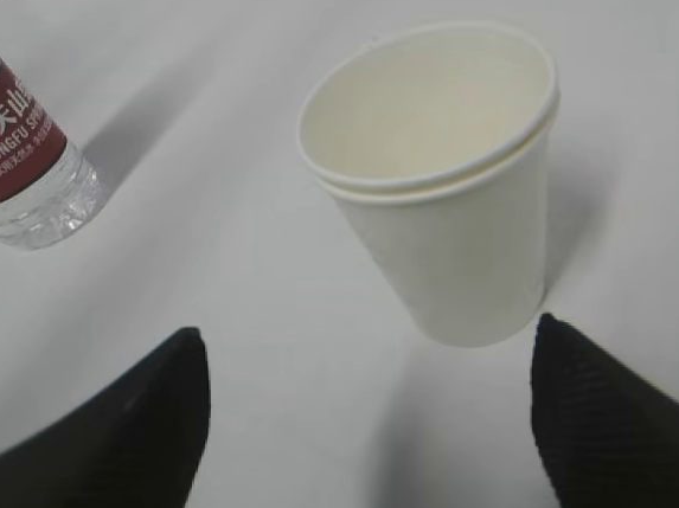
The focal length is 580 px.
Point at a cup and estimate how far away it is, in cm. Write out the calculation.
Position in the image: (423, 133)
Edge pixels: (412, 317), (436, 26)
Apparent span = √((436 − 412)² + (317 − 26)²) = 292 px
True span ≈ 9.8 cm
Distance from the camera = focal length × true span / apparent span = 580 × 9.8 / 292 = 19.5 cm
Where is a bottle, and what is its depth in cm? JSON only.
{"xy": [46, 188], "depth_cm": 31.0}
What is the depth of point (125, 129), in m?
0.403
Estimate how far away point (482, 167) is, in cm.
14.1
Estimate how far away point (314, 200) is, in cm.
29.2
